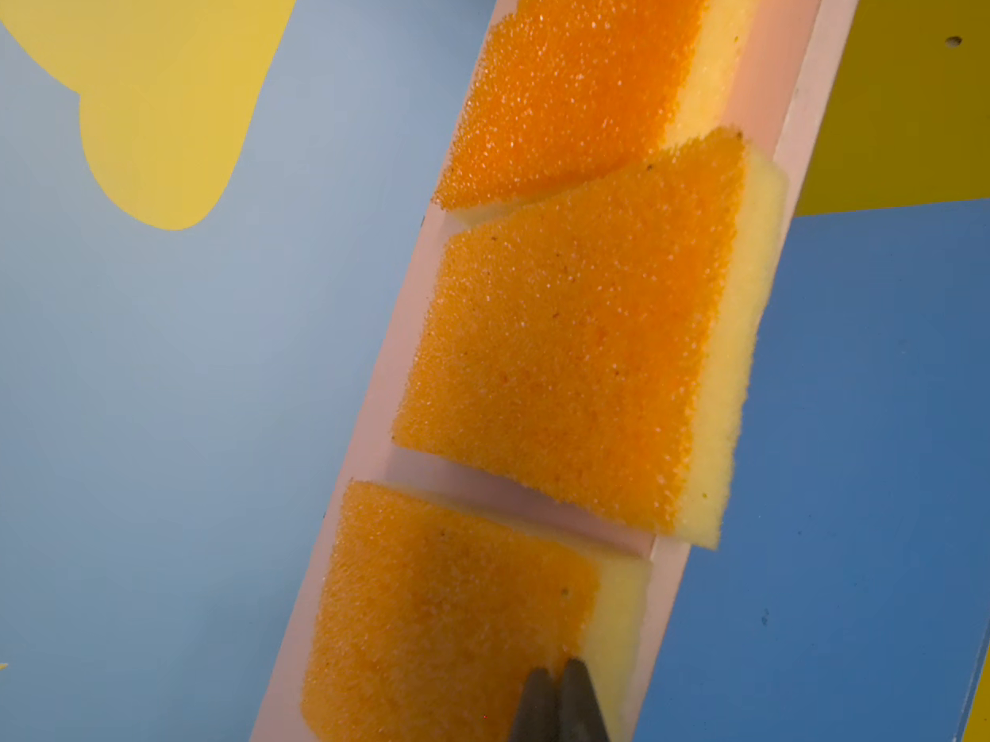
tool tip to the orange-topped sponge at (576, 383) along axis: 4 cm.
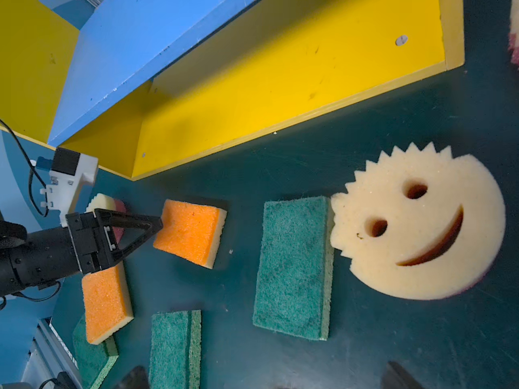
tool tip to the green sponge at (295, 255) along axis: 15 cm.
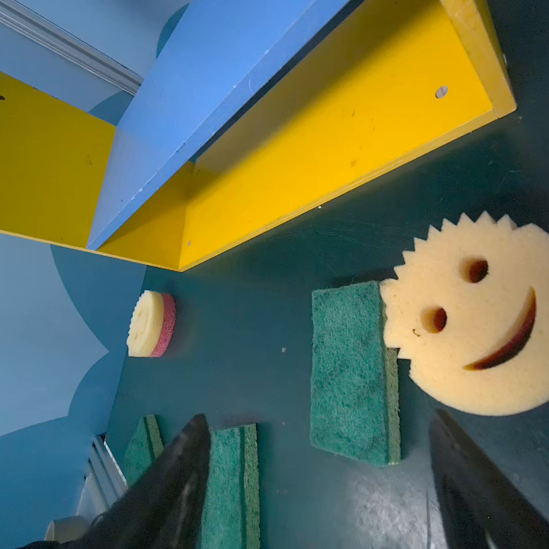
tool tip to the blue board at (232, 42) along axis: 19 cm.
